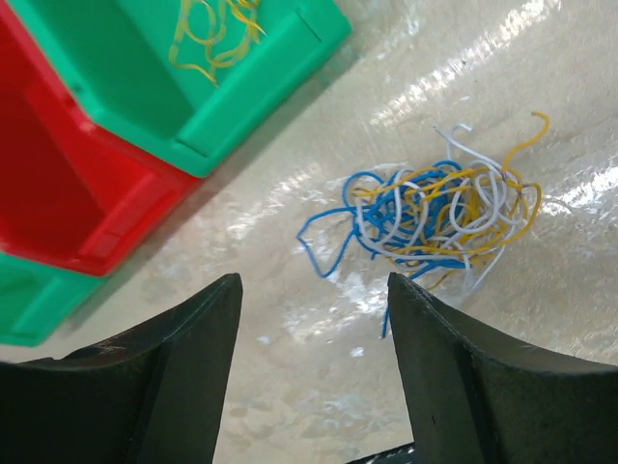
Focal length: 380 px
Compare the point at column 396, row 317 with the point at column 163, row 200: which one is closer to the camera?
the point at column 396, row 317
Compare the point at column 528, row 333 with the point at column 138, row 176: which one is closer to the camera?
the point at column 528, row 333
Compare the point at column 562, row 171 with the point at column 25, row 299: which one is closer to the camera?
the point at column 562, row 171
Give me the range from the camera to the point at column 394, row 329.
144 millimetres
